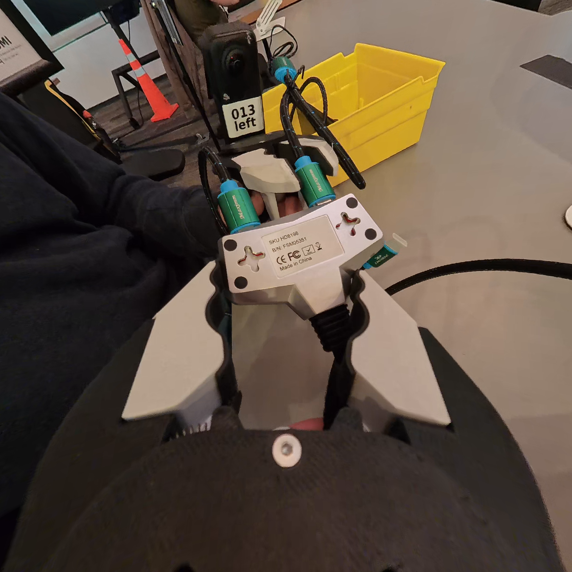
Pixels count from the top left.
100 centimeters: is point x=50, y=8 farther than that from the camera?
yes
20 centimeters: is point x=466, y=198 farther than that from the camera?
yes
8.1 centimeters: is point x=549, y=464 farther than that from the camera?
yes
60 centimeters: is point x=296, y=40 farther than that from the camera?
yes
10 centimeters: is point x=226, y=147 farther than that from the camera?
yes
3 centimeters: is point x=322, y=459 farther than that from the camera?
yes
